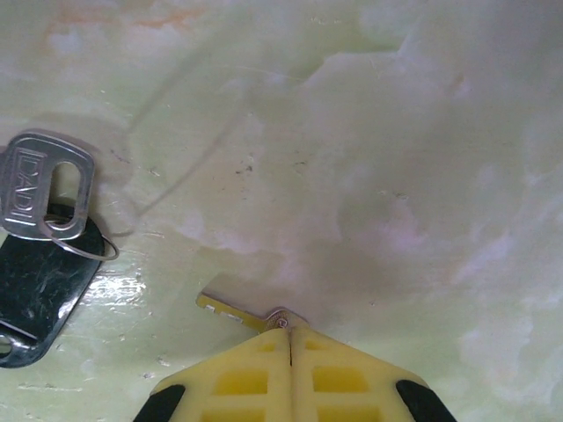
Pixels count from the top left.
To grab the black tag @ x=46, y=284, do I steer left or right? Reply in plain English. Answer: Left, I think.
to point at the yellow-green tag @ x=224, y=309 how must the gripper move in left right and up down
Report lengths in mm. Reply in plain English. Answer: 19mm to the left and 4mm up to line up with the yellow-green tag @ x=224, y=309.
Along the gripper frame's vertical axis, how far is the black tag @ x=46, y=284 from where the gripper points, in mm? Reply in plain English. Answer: Jog 19mm up.
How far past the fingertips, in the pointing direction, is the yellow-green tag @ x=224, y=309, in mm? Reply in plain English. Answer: Approximately 9mm.
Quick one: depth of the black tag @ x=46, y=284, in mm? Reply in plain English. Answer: About 86mm.
